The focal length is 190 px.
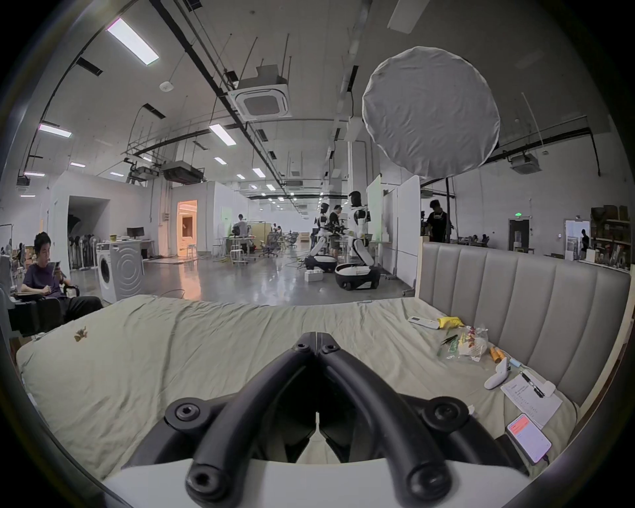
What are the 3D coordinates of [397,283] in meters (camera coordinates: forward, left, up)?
(3.099, -1.410, -0.521)

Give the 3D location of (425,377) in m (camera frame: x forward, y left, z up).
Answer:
(0.401, -0.305, -0.351)

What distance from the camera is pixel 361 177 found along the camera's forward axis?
231.51 inches

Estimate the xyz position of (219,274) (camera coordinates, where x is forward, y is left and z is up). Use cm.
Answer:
(403.4, 230.8, -47.9)

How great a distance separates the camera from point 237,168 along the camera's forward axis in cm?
712.7

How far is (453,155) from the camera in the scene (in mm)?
820

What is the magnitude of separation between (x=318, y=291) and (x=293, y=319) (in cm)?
205.0

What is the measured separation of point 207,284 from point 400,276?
11.956 ft

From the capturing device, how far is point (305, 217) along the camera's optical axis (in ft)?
23.581

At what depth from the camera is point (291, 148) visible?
6789 millimetres

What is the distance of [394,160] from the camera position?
42.86 inches

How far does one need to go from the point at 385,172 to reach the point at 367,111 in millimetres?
5950

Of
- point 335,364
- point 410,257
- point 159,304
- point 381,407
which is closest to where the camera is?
point 381,407

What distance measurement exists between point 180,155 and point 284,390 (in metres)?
8.402

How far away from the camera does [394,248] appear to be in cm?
354.8

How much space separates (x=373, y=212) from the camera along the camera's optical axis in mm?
4061

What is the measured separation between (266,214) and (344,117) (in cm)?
461.0

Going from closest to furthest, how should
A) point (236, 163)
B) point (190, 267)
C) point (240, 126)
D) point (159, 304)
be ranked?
point (159, 304) → point (240, 126) → point (190, 267) → point (236, 163)

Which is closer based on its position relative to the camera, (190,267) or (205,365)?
(205,365)

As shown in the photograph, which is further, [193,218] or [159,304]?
[193,218]

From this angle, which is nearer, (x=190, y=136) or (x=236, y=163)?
(x=190, y=136)

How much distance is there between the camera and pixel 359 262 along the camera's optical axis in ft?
11.449

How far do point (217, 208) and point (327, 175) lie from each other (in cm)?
462.1
